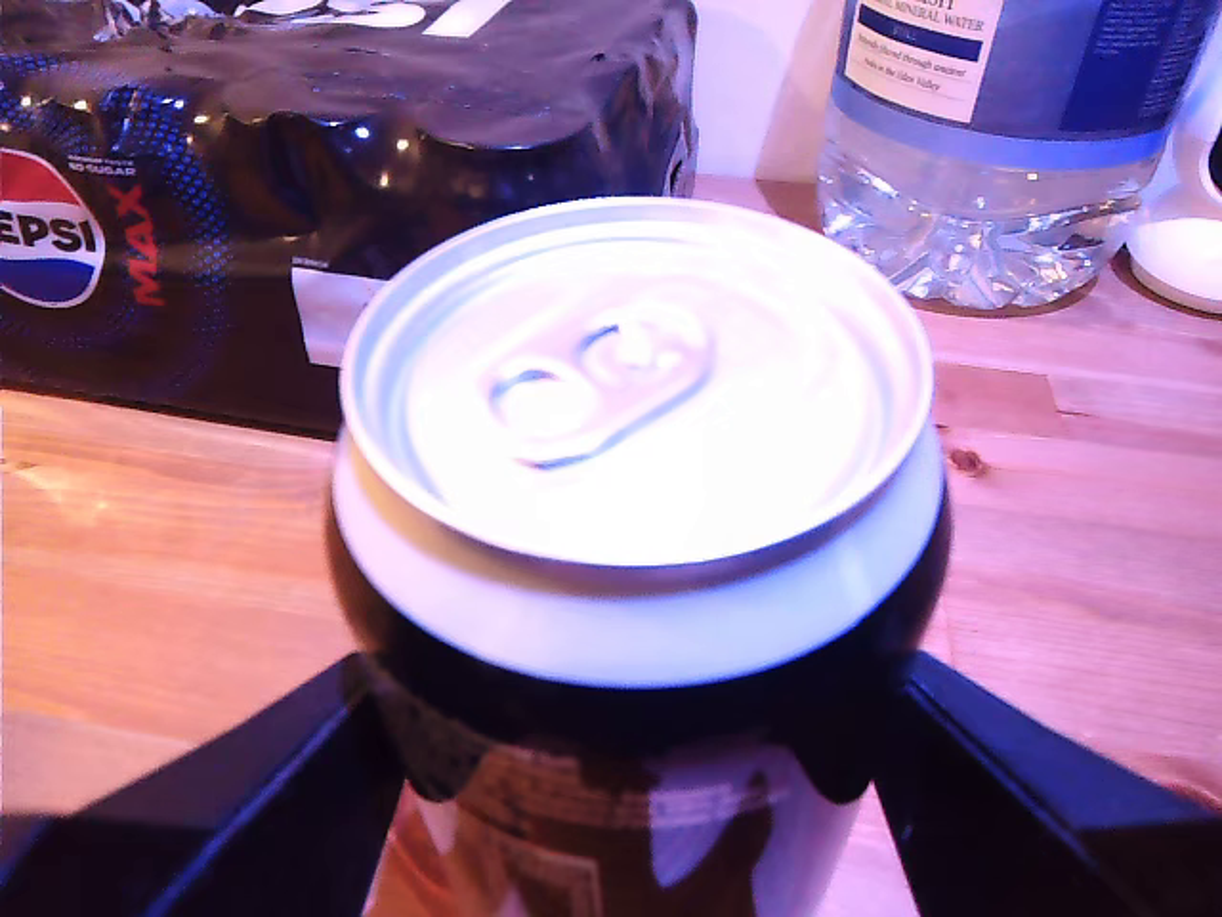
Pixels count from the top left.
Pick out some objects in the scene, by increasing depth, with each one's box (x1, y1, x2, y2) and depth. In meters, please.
black Pepsi Max multipack: [0, 0, 697, 436], 0.279 m
clear plastic water bottle: [819, 0, 1218, 309], 0.358 m
white object: [1127, 27, 1222, 313], 0.410 m

